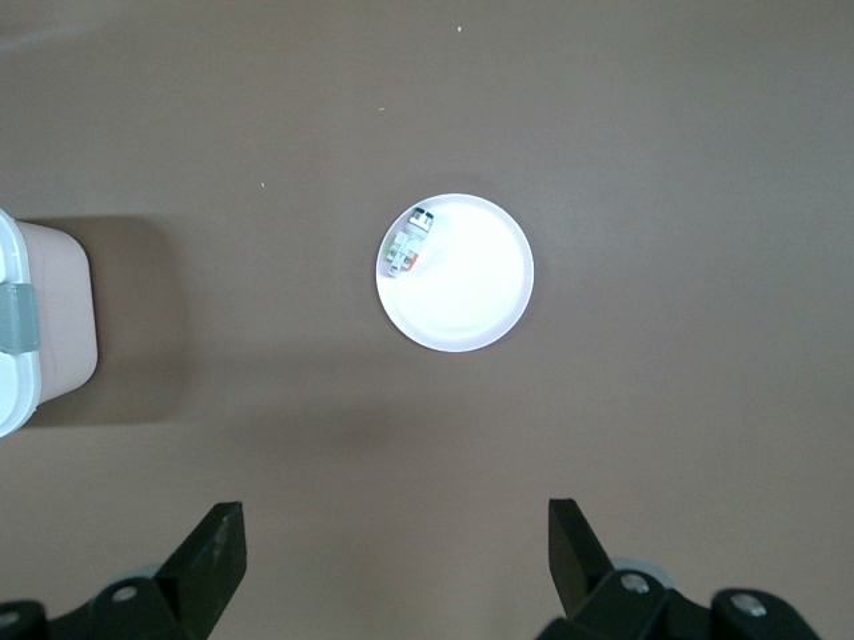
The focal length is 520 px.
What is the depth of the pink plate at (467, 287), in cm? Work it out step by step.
Physical span ≈ 18.7 cm
Opposite edges: (454, 194), (454, 352)
Apparent span = 352 - 194 = 158 px
Depth = focal length · physical span / apparent span = 520 · 18.7 / 158 = 61.5 cm
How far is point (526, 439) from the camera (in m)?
0.637
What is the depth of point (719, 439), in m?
0.632
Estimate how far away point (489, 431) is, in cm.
63.7
